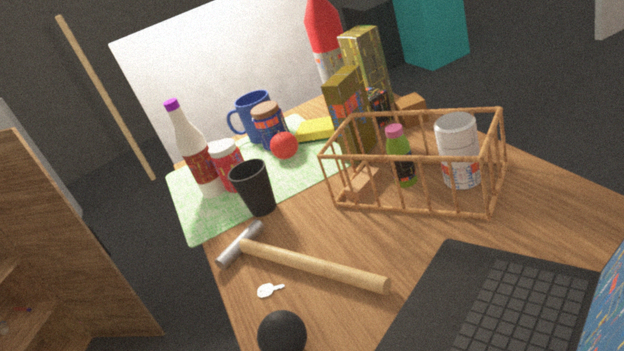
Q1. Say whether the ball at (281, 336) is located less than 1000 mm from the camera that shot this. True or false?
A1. True

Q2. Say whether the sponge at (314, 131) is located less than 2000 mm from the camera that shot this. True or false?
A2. True

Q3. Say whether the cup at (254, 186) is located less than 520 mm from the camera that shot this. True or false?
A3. False

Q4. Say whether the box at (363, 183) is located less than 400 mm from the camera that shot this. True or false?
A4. False

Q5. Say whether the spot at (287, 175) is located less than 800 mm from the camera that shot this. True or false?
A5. False

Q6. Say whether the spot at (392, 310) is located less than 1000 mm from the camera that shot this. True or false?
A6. True

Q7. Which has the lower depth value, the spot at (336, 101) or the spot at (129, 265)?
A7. Pretty sure it's the spot at (336, 101).

